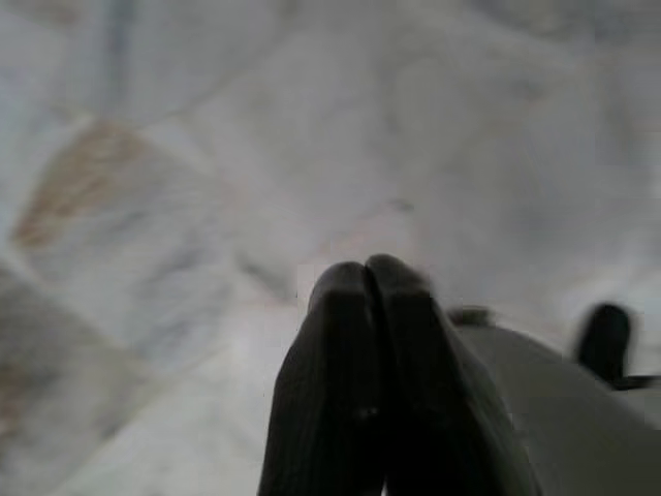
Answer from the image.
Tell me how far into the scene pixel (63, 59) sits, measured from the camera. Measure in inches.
~31.9 in
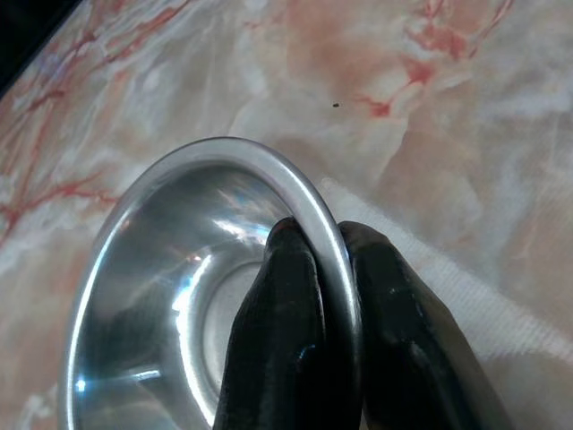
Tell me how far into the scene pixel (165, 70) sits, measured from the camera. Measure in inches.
~10.7 in
